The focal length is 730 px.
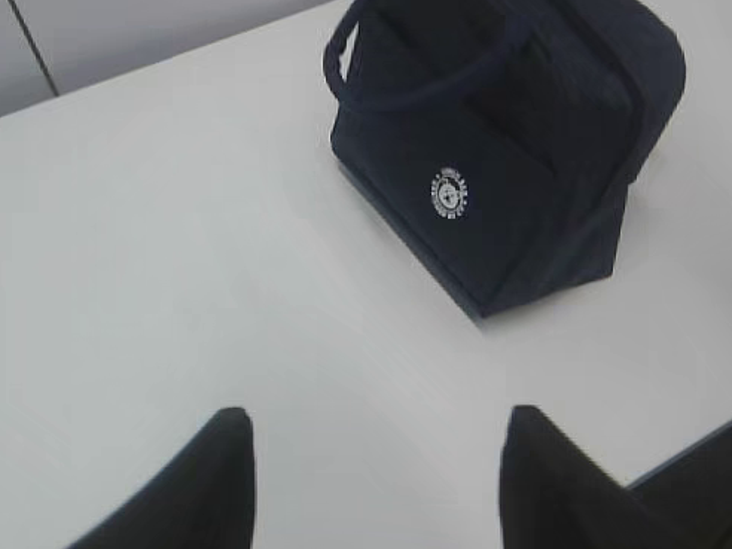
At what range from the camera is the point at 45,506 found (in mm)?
408

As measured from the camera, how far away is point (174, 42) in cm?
66.6

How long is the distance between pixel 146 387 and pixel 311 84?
30.9 centimetres

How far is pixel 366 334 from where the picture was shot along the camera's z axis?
1.560 feet

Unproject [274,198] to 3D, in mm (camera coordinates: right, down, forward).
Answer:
(-69, -57, 548)

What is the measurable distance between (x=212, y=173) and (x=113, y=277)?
11.5 centimetres

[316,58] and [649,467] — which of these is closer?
[649,467]

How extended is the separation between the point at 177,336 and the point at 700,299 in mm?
348

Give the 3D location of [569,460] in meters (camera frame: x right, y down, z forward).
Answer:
(0.027, 0.025, 0.099)

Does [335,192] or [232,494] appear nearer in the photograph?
[232,494]

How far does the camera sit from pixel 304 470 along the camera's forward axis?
0.421 m

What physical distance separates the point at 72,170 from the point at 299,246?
0.194 m

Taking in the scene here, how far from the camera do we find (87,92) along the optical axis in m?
0.626

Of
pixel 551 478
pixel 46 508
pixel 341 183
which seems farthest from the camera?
pixel 341 183

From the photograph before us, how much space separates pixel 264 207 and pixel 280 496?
220mm

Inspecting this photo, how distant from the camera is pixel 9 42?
23.15 inches

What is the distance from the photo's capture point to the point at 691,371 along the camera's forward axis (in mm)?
460

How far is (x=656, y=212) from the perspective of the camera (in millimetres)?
542

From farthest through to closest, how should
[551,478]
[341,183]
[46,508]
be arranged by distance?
[341,183] → [46,508] → [551,478]

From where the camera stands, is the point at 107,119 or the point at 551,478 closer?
the point at 551,478

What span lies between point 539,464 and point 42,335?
441mm

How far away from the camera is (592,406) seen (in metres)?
0.445

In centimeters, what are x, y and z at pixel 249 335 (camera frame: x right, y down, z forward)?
(-7.6, 4.0, 47.5)
